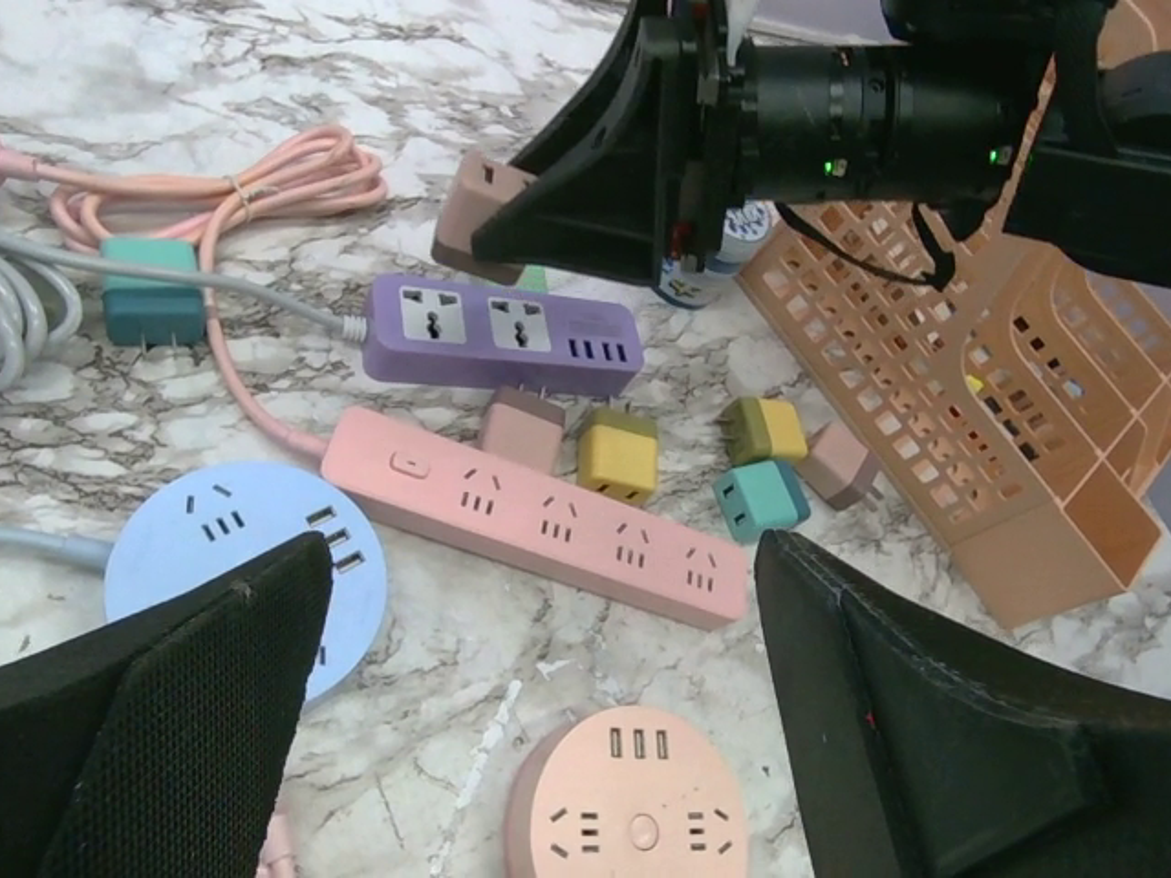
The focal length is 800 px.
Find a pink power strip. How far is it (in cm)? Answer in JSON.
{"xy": [436, 489], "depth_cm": 37.6}
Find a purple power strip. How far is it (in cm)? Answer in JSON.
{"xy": [458, 333], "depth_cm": 42.1}
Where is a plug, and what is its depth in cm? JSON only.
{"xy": [518, 438], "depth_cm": 41.3}
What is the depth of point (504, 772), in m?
0.358
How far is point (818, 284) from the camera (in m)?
0.548
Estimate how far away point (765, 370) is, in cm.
56.1
